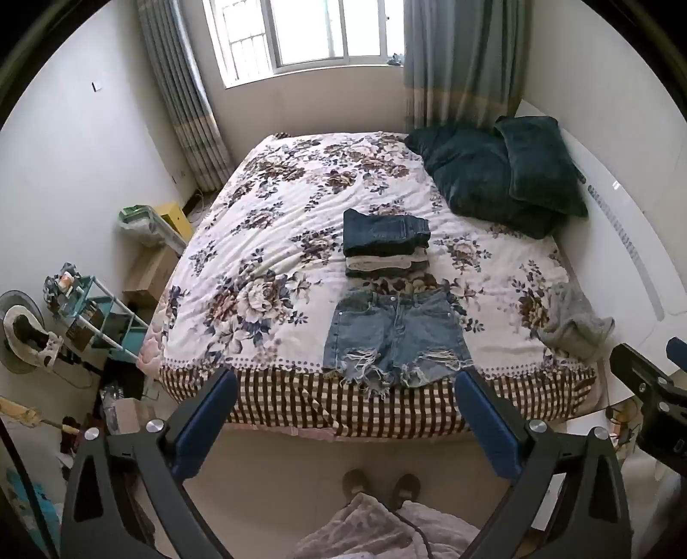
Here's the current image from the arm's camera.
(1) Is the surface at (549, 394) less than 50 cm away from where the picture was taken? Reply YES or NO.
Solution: NO
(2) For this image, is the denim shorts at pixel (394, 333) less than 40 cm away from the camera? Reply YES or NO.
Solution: NO
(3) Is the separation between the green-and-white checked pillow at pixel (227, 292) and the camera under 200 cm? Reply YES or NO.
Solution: This photo doesn't show any green-and-white checked pillow.
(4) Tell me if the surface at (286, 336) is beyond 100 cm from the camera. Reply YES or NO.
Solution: NO
